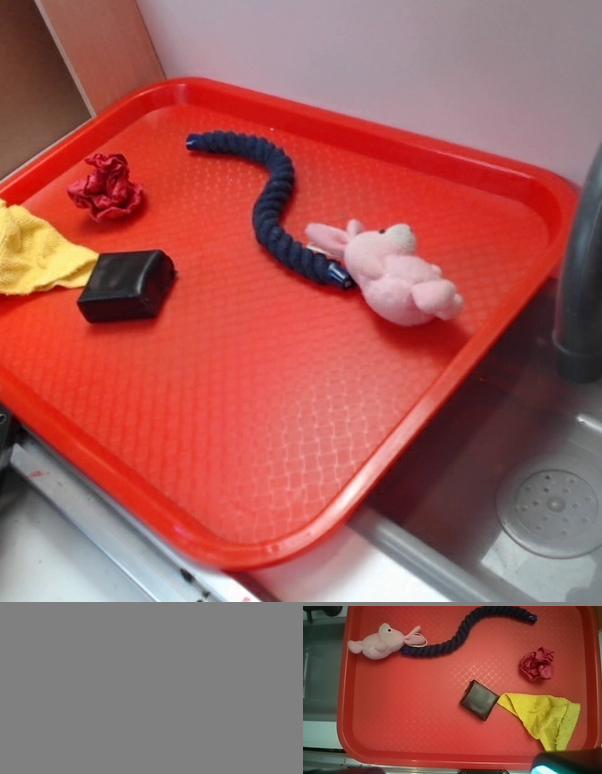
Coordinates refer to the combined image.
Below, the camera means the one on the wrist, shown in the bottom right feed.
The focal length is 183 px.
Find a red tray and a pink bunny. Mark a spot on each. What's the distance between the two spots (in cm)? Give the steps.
Red tray: at (406, 732), depth ≈ 26.7 cm
Pink bunny: at (384, 640), depth ≈ 25.0 cm
Difference across the image ≈ 13.3 cm
Depth difference = 26.7 - 25.0 = 1.7 cm
Straight-line distance = sqrt(difference across the image^2 + depth difference^2) = sqrt(13.3^2 + 1.7^2) = 13.4 cm
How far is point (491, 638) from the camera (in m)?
0.28
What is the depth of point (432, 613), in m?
0.28
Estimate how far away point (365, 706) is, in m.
0.27
